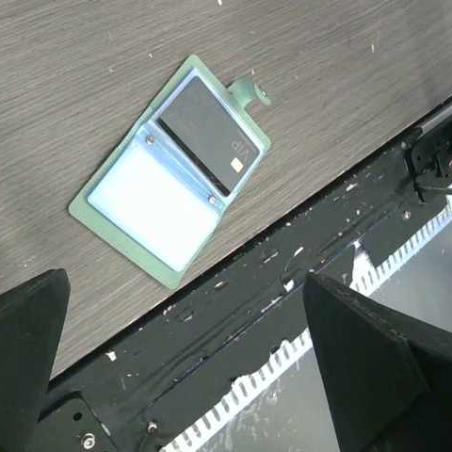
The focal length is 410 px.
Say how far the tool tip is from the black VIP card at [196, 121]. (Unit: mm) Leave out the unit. 197
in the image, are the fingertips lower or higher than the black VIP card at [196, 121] lower
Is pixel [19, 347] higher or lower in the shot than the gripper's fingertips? lower
